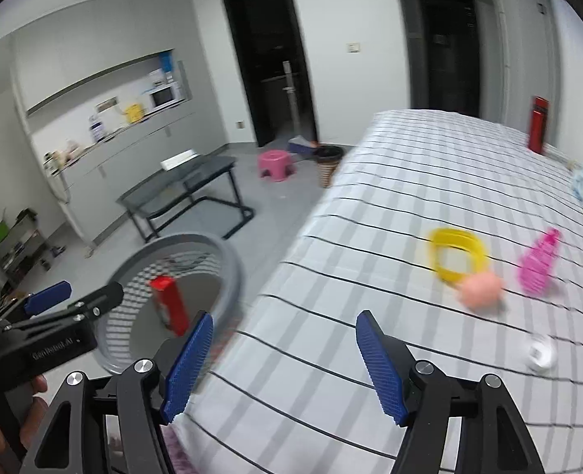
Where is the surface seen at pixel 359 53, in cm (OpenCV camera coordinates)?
(58.3, -158.2, 169.4)

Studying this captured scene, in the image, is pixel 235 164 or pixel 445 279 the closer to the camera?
pixel 445 279

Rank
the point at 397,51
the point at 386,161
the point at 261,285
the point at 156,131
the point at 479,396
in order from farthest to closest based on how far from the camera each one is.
the point at 156,131 → the point at 397,51 → the point at 261,285 → the point at 386,161 → the point at 479,396

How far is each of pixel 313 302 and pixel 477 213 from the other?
10.96 inches

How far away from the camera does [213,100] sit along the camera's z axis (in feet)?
8.77

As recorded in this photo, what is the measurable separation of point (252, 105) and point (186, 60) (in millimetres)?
976

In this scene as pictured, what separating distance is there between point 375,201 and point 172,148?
2631 millimetres

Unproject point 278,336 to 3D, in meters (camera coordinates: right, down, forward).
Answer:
(-0.012, 0.087, 0.210)

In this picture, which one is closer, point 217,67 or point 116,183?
point 116,183

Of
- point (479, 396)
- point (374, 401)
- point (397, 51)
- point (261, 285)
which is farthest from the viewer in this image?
point (397, 51)

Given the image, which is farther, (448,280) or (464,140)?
(464,140)

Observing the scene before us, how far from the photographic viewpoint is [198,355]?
0.292 feet

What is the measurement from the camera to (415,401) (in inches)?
2.29

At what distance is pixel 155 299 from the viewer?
41.9cm

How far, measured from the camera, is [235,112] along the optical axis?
2755 mm

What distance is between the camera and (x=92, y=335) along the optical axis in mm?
100

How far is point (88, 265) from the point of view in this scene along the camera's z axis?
1.69 meters

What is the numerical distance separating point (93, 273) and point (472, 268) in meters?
2.27

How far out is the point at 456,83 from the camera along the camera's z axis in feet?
7.51

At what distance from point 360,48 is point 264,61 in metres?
1.33

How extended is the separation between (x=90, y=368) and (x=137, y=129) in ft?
6.85

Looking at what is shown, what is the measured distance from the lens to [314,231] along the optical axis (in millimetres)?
313

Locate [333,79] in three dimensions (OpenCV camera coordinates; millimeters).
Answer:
(387, -1444, 1977)
